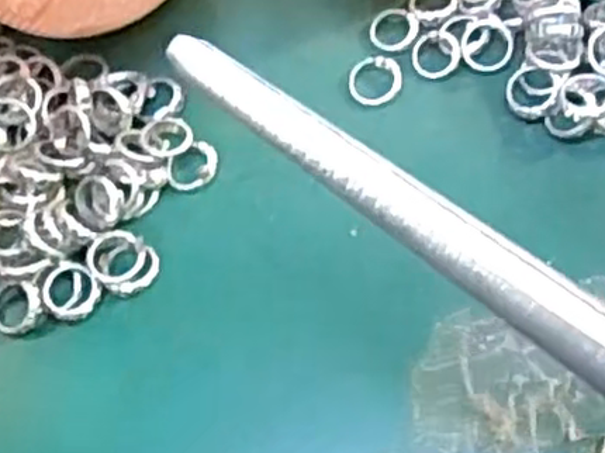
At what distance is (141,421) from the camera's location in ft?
1.097

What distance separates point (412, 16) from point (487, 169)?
3.23 inches

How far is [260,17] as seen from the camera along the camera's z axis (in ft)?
1.344

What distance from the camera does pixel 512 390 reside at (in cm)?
31.6

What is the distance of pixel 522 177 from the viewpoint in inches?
13.81

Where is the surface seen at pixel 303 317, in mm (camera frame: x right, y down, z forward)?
(1, 33, 339)

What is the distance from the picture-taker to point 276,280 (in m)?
0.347

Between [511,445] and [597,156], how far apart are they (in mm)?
118

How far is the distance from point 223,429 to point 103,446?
4.4 cm

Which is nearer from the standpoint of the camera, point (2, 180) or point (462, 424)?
point (462, 424)

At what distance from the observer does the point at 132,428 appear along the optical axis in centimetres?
33.4

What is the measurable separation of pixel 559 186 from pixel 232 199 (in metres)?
0.129

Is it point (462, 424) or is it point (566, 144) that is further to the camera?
point (566, 144)

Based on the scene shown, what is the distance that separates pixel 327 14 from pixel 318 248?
0.388 ft

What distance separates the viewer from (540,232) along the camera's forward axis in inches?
13.42

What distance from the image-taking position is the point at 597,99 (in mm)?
349

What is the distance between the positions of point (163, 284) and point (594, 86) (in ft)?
0.611

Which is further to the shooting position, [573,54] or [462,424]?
[573,54]

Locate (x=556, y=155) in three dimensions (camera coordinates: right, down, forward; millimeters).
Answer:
(101, -28, 353)

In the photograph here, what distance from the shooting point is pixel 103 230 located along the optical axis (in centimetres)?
35.5

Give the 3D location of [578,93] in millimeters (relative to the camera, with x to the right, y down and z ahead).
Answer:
(111, -53, 353)
